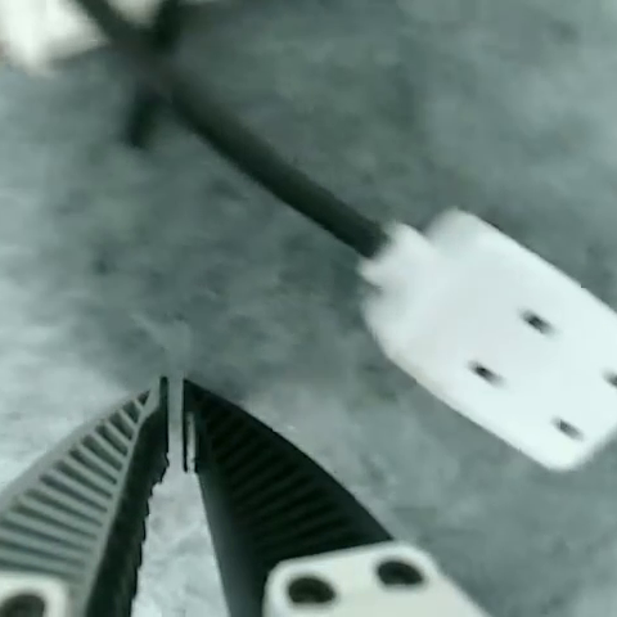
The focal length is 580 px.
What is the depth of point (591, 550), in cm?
14.0
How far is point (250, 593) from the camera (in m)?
0.08
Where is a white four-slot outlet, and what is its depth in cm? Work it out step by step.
Location: (508, 341)
Edge pixels: (451, 406), (550, 265)
Size in pixels = √((550 - 451)² + (406 - 265)²) = 172 px
Actual size ≈ 2.9 cm
Distance from the camera = focal length × actual size / size in pixels = 580 × 2.9 / 172 = 9.8 cm
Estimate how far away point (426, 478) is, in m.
0.13
